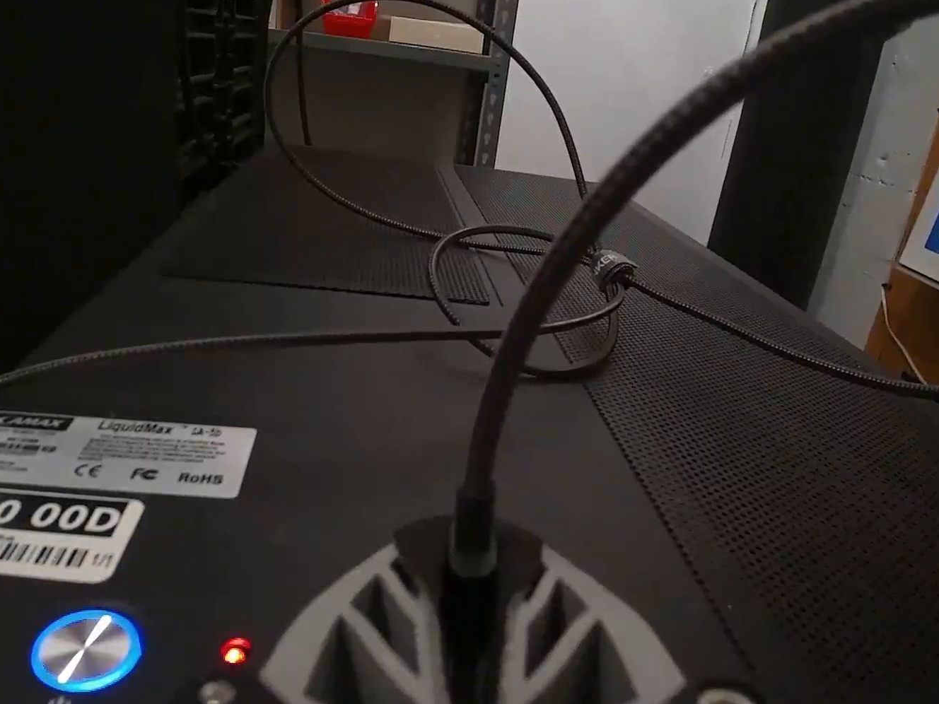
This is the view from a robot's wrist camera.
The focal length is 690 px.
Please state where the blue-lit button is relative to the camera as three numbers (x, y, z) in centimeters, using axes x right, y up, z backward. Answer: (-6.4, -4.5, -10.6)
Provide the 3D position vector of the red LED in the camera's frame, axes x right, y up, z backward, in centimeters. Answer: (-4.0, -4.6, -11.2)
